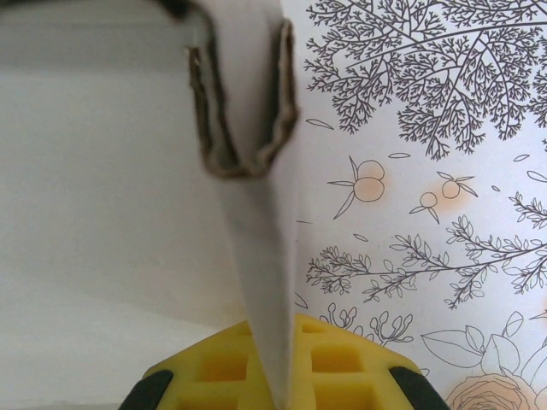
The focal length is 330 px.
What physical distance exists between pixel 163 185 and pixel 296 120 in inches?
1.95

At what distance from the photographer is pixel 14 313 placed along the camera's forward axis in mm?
118

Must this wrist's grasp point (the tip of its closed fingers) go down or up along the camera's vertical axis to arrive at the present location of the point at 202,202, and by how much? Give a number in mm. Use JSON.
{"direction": "up", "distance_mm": 36}

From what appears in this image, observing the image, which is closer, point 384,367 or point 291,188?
point 384,367

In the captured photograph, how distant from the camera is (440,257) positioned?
0.12 meters

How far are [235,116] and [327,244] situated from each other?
0.185ft

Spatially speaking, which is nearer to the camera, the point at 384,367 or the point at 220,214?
the point at 384,367

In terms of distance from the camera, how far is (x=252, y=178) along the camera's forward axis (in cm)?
10.1

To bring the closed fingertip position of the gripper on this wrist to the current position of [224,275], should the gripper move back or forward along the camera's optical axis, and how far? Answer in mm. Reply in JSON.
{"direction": "forward", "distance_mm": 22}

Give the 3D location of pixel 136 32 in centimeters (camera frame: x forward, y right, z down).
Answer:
(10.8, -4.6, -5.6)

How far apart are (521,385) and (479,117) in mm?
106

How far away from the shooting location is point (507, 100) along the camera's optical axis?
0.12 m

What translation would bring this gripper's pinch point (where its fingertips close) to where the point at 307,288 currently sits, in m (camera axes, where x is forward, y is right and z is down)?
(0.029, 0.010, -0.005)

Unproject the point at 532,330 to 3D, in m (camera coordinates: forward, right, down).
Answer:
(0.128, 0.099, 0.049)

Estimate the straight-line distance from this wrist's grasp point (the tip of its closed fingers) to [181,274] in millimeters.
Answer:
42

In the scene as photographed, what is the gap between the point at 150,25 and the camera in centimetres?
10.8

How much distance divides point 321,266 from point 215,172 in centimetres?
5.1

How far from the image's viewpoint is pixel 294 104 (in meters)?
0.11

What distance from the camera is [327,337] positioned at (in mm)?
75

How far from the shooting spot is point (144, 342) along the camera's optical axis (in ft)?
0.40

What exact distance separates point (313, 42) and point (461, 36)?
5.3cm

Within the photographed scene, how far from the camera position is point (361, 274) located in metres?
0.12

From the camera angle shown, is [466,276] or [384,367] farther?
[466,276]

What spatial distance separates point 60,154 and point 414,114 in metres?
0.12

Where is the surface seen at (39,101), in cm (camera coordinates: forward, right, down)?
(10.8, -7.8, -3.4)
